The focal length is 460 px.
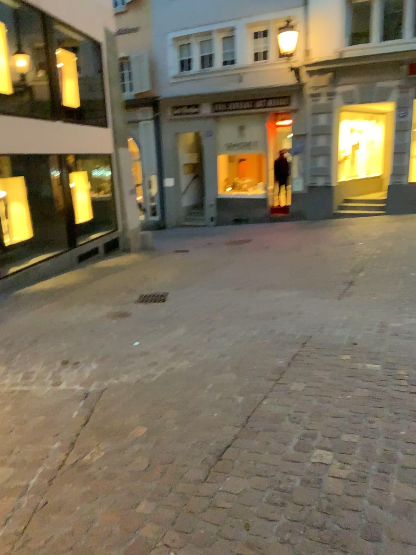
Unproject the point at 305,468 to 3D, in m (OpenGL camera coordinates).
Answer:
(0.45, -0.91, -2.12)

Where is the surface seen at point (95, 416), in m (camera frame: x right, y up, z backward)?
(-0.70, -0.90, -2.88)

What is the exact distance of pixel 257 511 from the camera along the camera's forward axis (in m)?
1.89

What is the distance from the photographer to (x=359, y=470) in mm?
2055

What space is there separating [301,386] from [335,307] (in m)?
1.79

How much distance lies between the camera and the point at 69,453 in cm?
249

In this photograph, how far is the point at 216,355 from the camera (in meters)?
3.72

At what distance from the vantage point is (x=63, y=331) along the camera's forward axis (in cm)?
467

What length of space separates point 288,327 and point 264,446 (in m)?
1.93

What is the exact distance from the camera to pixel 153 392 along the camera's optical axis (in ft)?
10.3

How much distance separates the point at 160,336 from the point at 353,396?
6.84 ft

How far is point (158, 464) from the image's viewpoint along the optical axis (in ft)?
7.60

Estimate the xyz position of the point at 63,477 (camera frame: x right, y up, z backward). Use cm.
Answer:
(-72, -102, -229)

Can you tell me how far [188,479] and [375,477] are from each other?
84cm

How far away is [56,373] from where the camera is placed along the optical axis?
3.62 metres

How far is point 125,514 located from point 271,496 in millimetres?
629

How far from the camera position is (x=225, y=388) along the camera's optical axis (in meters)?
3.10
